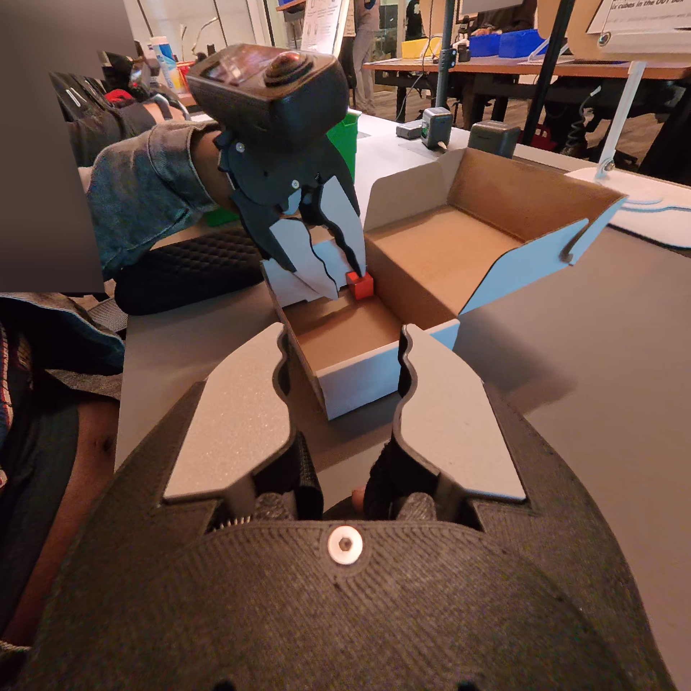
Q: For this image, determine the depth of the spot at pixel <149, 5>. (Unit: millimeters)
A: About 4399 mm.
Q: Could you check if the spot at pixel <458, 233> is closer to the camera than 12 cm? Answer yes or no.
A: no
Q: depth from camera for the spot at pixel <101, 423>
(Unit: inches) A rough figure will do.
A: Roughly 11 in from the viewpoint.
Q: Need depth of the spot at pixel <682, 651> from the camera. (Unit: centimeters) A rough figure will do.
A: I'd say 13 cm.
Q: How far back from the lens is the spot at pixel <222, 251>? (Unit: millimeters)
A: I'd say 357 mm.
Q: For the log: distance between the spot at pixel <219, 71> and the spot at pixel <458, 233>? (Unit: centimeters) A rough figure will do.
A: It comes to 21 cm.
